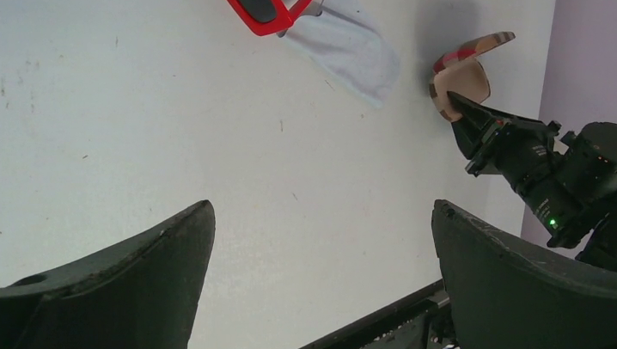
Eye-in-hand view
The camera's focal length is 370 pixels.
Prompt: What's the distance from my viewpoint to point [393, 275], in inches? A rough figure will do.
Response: 19 inches

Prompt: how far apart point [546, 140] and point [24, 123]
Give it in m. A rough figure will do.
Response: 0.47 metres

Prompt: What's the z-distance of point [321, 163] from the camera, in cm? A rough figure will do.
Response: 37 centimetres

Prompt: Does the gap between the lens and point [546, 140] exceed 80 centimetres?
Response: No

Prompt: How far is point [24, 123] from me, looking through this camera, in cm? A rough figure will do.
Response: 22 centimetres

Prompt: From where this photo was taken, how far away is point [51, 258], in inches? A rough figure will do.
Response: 10 inches

